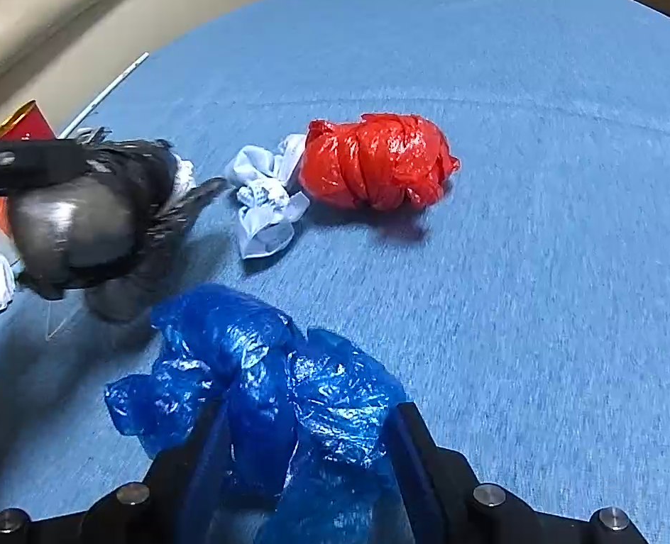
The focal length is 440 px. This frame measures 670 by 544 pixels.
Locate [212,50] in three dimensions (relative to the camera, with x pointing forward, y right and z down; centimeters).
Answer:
(50.3, -15.4, -29.2)

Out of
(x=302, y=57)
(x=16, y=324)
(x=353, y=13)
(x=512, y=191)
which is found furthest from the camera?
(x=353, y=13)

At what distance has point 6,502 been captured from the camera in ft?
0.573

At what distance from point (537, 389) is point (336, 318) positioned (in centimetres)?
9.4

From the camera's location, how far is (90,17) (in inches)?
20.46

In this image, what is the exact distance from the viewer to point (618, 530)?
0.203ft

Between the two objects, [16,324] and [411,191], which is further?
[16,324]

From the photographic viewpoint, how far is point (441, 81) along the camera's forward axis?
0.996 ft

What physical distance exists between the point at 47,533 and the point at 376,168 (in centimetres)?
18.9

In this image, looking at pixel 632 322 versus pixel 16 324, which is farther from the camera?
pixel 16 324

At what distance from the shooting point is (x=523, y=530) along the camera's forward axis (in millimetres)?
64

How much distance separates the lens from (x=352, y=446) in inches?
4.57

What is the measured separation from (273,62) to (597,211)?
34.1cm

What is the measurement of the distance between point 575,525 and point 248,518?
0.125m

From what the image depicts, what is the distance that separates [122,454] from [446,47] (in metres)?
0.384

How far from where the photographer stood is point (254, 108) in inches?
13.86

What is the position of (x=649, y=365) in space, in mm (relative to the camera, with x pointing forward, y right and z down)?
(143, 130, 36)

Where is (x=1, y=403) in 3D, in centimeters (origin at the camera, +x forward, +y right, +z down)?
(22.4, -22.7, 8.8)

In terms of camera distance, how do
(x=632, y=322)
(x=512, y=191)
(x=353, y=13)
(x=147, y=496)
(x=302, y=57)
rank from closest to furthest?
(x=147, y=496), (x=632, y=322), (x=512, y=191), (x=302, y=57), (x=353, y=13)

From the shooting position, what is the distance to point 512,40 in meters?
0.325

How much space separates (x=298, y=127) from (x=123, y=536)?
0.966ft

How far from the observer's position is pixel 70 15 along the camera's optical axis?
18.89 inches

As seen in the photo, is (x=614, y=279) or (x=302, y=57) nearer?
(x=614, y=279)
